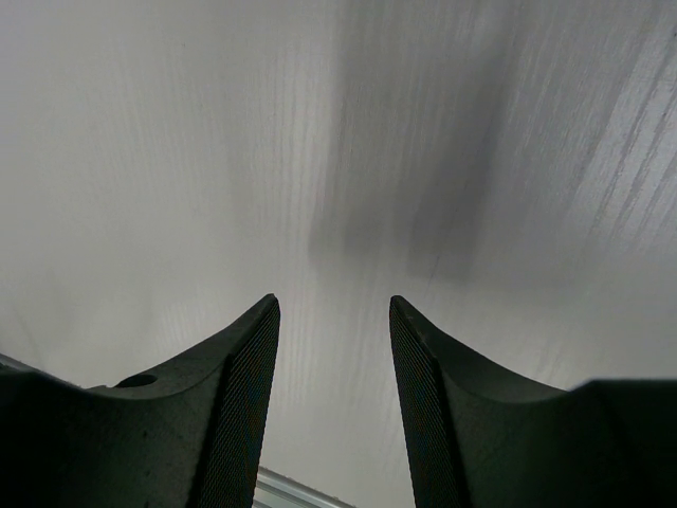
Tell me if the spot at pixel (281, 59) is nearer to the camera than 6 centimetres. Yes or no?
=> no
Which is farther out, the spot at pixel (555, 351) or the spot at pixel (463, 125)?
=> the spot at pixel (555, 351)
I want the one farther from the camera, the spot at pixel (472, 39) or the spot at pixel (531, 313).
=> the spot at pixel (531, 313)
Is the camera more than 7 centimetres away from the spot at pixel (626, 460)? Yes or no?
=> no
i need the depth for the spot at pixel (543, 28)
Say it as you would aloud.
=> eleven centimetres
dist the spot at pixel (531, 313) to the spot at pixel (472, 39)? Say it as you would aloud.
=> nine centimetres
